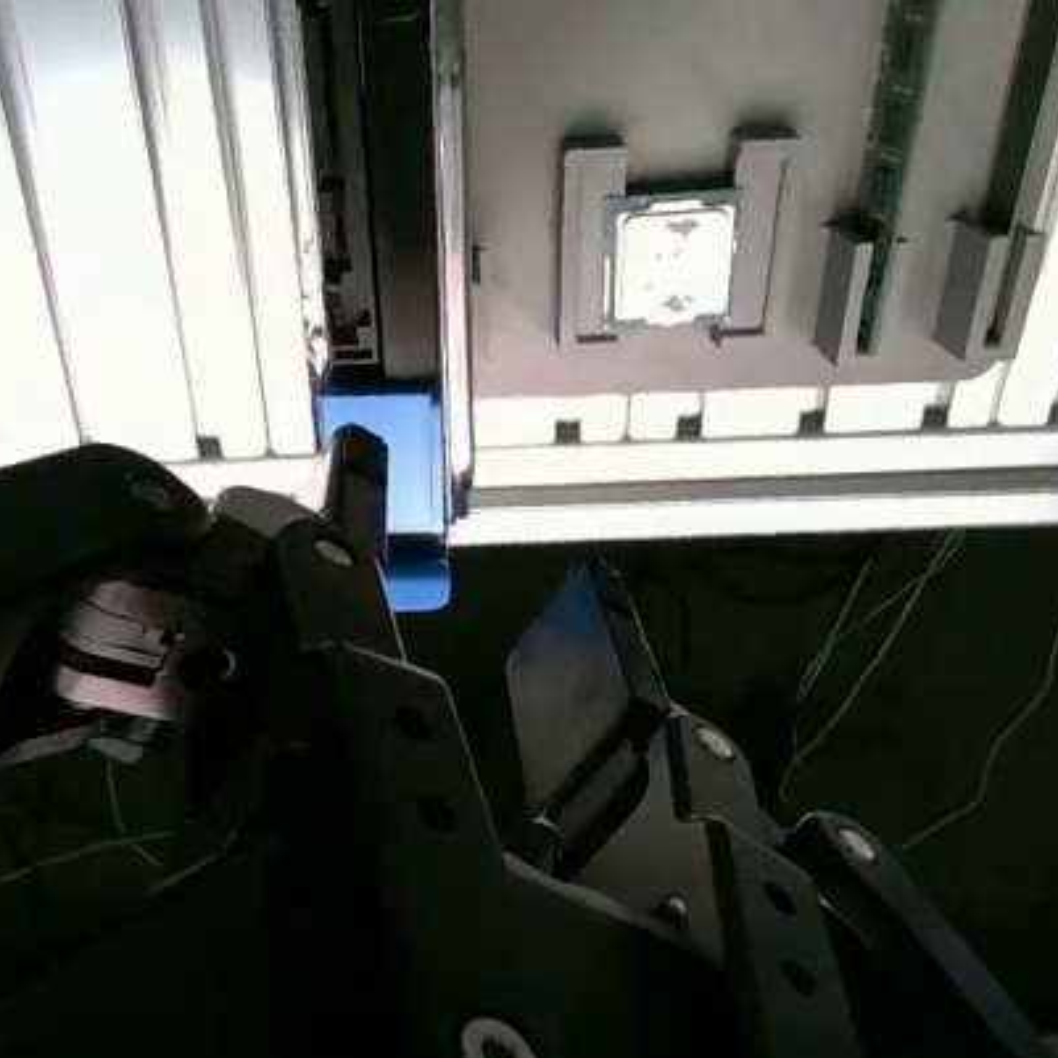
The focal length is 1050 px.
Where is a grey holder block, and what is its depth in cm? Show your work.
Position in the image: (850, 249)
Opposite edges: (834, 362), (851, 231)
Size in pixels = √((851 - 834)² + (362 - 231)²) = 132 px
Actual size ≈ 3.6 cm
Depth = focal length · actual size / size in pixels = 1050 · 3.6 / 132 = 28.6 cm
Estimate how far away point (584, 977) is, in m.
0.08
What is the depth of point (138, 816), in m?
1.55
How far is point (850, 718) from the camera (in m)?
1.45
